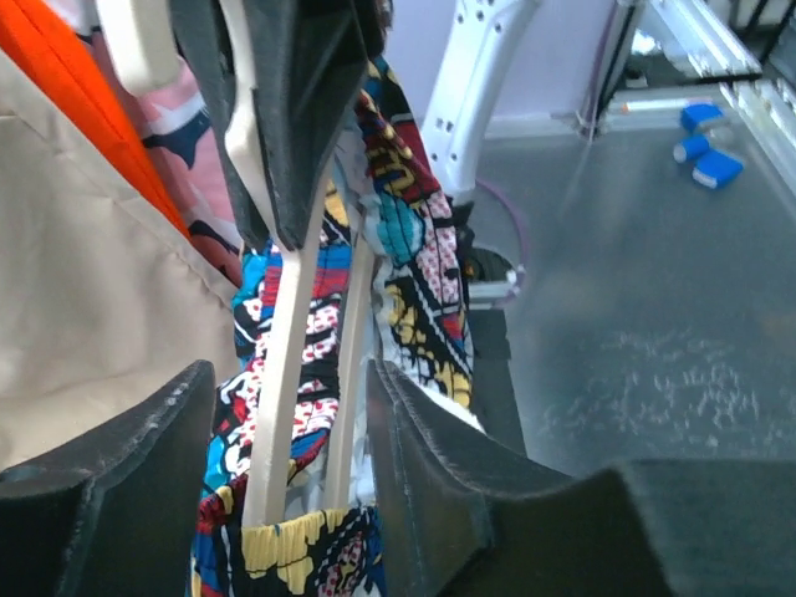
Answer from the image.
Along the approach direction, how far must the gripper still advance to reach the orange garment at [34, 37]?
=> 9.8 in.
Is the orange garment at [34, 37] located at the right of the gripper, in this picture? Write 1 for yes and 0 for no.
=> 0
